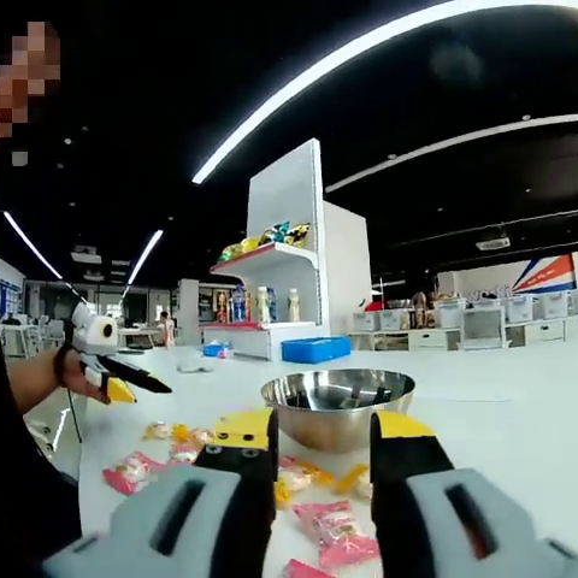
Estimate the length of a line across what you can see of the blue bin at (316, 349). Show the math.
True size ≈ 31.5 cm
Edges: (282, 350), (351, 350)
Size in the image = 351 - 282 = 69 px
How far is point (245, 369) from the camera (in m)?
0.897
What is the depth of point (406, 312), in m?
2.557
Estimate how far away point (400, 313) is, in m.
2.608
